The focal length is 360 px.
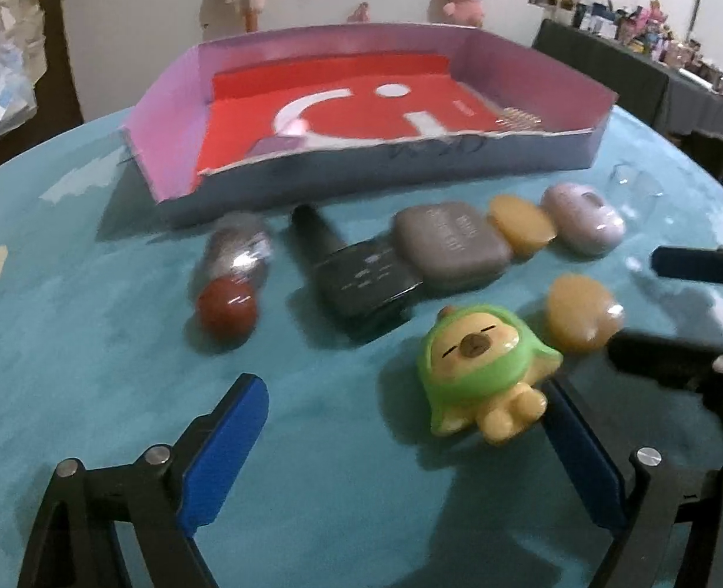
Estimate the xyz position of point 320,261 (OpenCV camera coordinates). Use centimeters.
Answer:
(-1.7, -1.3, 14.8)

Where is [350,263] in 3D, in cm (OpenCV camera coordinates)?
(-0.4, -1.2, 14.2)

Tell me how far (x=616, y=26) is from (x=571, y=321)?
1765 mm

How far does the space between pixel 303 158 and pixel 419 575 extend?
6.91 inches

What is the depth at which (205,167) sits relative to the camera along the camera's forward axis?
22.7 centimetres

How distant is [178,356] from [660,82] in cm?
129.4

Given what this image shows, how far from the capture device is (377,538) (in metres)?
0.10

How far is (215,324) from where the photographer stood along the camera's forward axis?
128 mm

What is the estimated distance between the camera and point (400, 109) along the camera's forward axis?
289 millimetres

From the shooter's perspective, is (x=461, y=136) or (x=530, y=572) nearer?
(x=530, y=572)

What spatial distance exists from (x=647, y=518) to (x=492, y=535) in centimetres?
6.3

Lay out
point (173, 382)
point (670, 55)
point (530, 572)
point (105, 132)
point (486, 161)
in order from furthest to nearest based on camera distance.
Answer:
point (670, 55), point (105, 132), point (486, 161), point (173, 382), point (530, 572)

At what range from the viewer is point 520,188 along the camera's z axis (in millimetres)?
213

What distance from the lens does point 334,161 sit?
6.76 inches

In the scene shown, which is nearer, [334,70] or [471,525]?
[471,525]

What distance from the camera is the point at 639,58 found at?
752mm

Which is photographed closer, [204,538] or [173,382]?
[204,538]

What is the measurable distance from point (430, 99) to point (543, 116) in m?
0.11

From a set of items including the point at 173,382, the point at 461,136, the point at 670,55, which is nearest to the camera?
the point at 173,382

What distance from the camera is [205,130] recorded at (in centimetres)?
26.9

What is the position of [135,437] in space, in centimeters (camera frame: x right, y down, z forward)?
(-8.9, 5.5, 11.3)

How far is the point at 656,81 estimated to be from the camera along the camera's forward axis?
2.248 ft

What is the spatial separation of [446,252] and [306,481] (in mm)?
105
